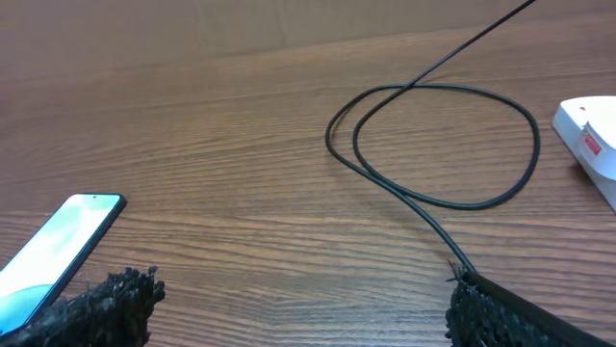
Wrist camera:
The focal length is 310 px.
What is the depth gap between the gripper fingertips and the phone, along the approach direction only?
=> 5.5 inches or so.
Looking at this photo, what's the depth of the white adapter?
=> Around 9.2 inches.
In the left-right direction, how far is the phone from the fingers?
=> About 9.5 inches left, I think.
left or right to line up w/ the white adapter?
=> It's right for the white adapter.
